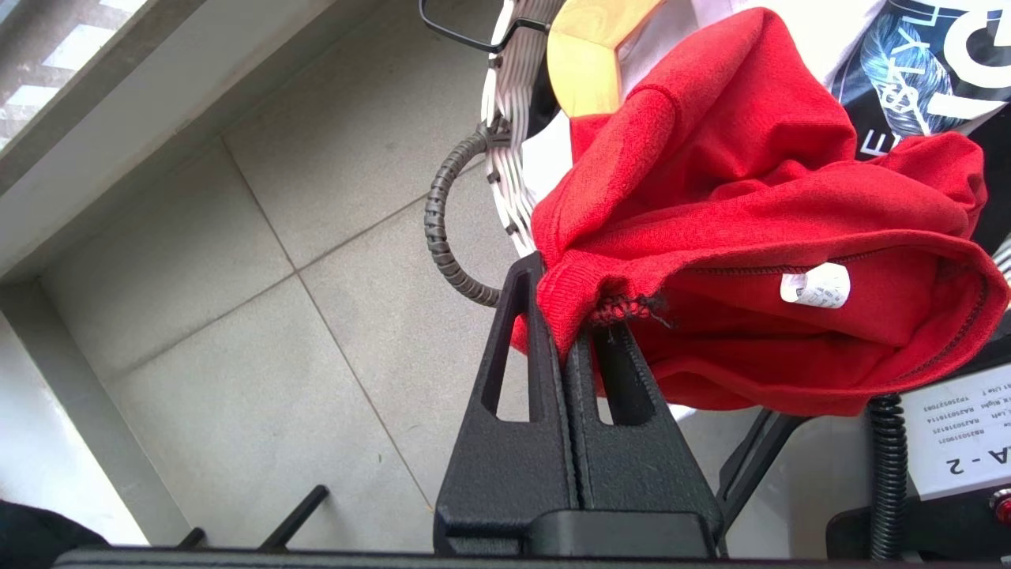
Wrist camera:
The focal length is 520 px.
Q1. How much jaw opening does the small white neck label at <813, 286> require?
A1. ~1.3 centimetres

Q2. How far off is the small white neck label at <813, 286> from whoever took this picture?
A2. ~16.0 centimetres

